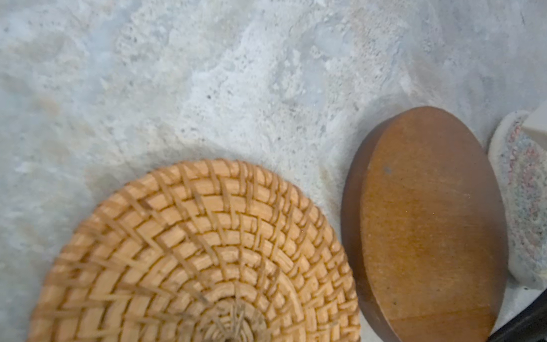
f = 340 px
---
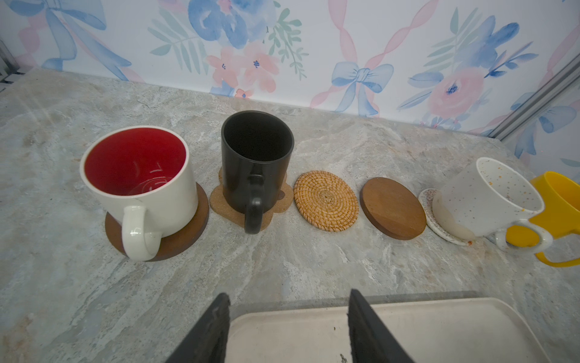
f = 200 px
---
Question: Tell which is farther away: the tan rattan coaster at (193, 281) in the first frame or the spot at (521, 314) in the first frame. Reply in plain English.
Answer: the spot at (521, 314) in the first frame

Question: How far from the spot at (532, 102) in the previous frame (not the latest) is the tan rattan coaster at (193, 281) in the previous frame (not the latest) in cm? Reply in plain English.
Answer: Somewhere around 27.1cm.

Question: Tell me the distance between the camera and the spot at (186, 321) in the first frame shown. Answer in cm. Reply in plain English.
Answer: Somewhere near 8.9cm.

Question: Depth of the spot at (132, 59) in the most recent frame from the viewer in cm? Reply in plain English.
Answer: The spot at (132, 59) in the most recent frame sits about 39.4cm away.

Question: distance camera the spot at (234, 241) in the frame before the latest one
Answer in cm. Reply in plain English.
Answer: 10.2cm.

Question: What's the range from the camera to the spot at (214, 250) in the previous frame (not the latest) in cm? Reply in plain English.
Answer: Maybe 9.7cm.

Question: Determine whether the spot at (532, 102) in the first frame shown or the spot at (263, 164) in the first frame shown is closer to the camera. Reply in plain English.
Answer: The spot at (263, 164) in the first frame shown is nearer.

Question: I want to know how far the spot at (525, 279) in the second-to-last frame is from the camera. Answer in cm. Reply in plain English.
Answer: Roughly 19.7cm from the viewpoint.

